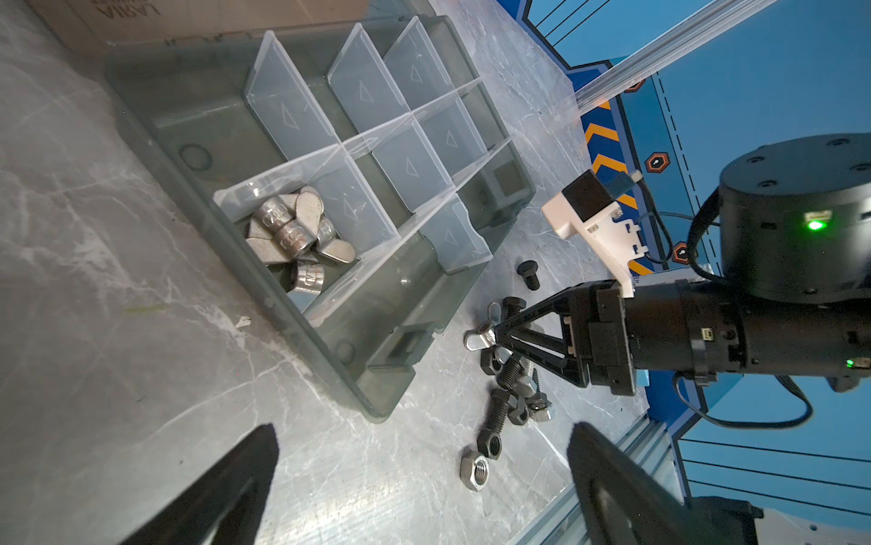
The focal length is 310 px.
Input: Suppose the wrist-camera picture is spun 180 degrees. Of the black bolt @ (527, 267) or the hex nut @ (473, 464), which ends up closer to the image's top?
Output: the hex nut
Input: If the photo were flipped upside down, which of the black bolt @ (527, 267) or the hex nut @ (473, 464) would end up nearer the top edge?
Output: the hex nut
Input: Moving straight from the camera at a steady speed, which of the hex nut @ (473, 464) or the black bolt @ (527, 267) would be reached sooner?
Output: the hex nut
